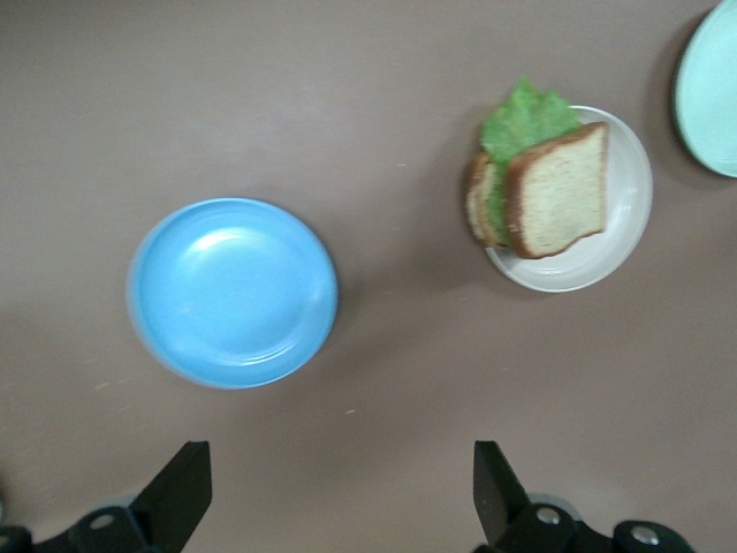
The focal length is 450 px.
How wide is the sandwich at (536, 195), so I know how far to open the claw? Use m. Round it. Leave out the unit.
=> 0.13
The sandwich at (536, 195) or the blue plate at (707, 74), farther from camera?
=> blue plate
